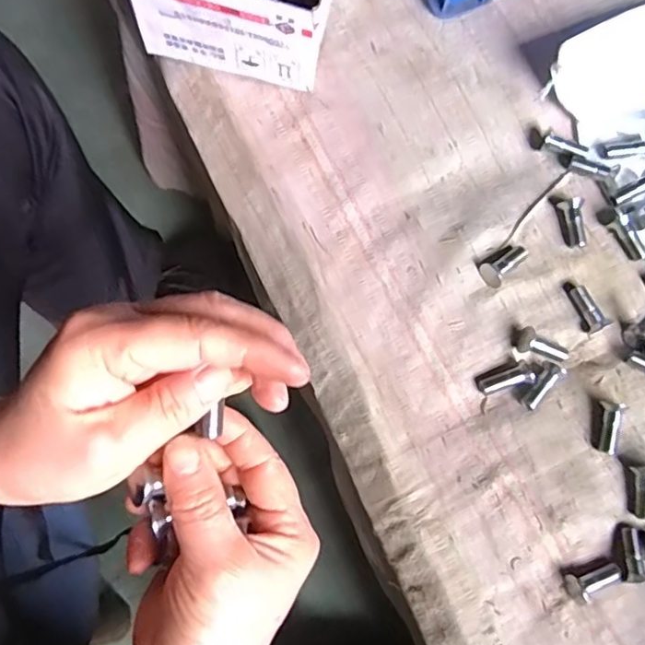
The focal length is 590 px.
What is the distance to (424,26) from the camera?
1.577 ft

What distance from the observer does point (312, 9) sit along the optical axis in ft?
1.241

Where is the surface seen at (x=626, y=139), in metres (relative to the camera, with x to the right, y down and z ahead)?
(0.235, -0.142, 0.455)

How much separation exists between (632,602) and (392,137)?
1.203 ft

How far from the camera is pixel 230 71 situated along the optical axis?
455 mm

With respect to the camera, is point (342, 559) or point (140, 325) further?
point (342, 559)

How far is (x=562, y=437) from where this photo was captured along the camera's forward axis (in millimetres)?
399

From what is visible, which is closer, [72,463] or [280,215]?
[72,463]

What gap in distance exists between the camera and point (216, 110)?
45.3 cm

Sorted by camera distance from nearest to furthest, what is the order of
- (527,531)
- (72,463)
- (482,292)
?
(72,463)
(527,531)
(482,292)

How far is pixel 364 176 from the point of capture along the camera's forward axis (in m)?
0.446

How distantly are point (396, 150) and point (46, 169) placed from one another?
0.800ft

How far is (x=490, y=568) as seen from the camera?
37.6cm

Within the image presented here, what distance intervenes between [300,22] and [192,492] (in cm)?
30.4

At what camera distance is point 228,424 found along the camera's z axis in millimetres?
262

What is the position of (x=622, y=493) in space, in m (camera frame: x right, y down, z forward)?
(0.204, 0.116, 0.388)

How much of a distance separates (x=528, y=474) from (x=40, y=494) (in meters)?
0.298

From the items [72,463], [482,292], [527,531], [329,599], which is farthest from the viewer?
[329,599]

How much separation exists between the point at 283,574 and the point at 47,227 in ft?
0.932

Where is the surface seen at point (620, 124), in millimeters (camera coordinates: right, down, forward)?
(238, -157, 469)

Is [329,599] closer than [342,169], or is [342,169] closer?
[342,169]

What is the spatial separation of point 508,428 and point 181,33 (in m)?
0.358

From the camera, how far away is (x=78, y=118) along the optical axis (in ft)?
2.788
